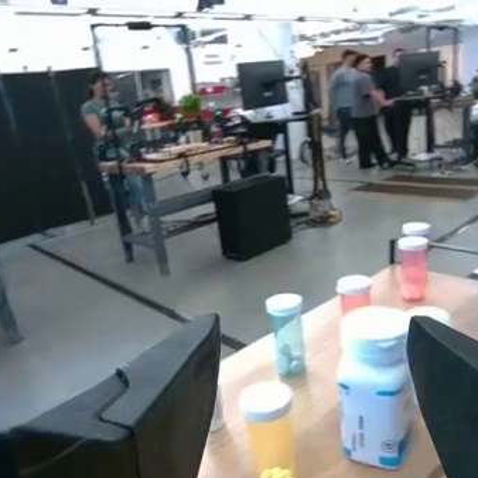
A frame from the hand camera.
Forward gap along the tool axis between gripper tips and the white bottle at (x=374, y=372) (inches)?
4.4 inches
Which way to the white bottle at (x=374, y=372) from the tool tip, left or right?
Right
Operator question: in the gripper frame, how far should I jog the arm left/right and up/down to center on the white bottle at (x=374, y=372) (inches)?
1.5 inches to the right and 3.3 inches down
